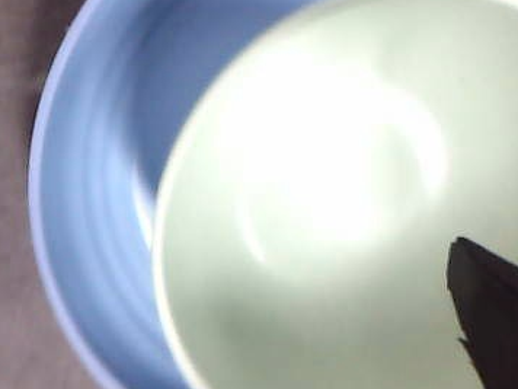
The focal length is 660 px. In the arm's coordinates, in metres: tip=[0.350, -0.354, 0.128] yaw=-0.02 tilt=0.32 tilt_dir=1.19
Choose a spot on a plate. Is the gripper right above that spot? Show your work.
Plate: pixel (109, 130)
Spot straight below the gripper: (189, 203)
Offset right in the picture ≈ -0.021 m
Offset up in the picture ≈ 0.017 m
Picture right, in the arm's axes = (cos(yaw), sin(yaw)) = (cos(-0.02), sin(-0.02)) = (1.000, -0.020)
Picture up, in the arm's axes = (-sin(yaw), cos(yaw)) = (0.020, 1.000)
Move = offset right × picture right + offset up × picture up = -0.021 × (1.000, -0.020) + 0.017 × (0.020, 1.000) = (-0.021, 0.017) m
New position = tip + move = (0.350, -0.354) + (-0.021, 0.017) = (0.329, -0.337) m
Distance to move = √((-0.021)² + 0.017²) = 0.027 m
Lined up (within 0.02 m)? 0.027 ≥ 0.02, so no
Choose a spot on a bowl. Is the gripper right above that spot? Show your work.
Bowl: pixel (395, 217)
Spot straight below the gripper: (189, 203)
Offset right in the picture ≈ 0.073 m
Offset up in the picture ≈ -0.016 m
Picture right, in the arm's axes = (cos(yaw), sin(yaw)) = (cos(-0.02), sin(-0.02)) = (1.000, -0.020)
Picture up, in the arm's axes = (-sin(yaw), cos(yaw)) = (0.020, 1.000)
Move = offset right × picture right + offset up × picture up = 0.073 × (1.000, -0.020) + (-0.016) × (0.020, 1.000) = (0.073, -0.017) m
New position = tip + move = (0.350, -0.354) + (0.073, -0.017) = (0.423, -0.371) m
Distance to move = √(0.073² + (-0.017)²) = 0.075 m
Lined up (within 0.02 m)? 0.075 ≥ 0.02, so no
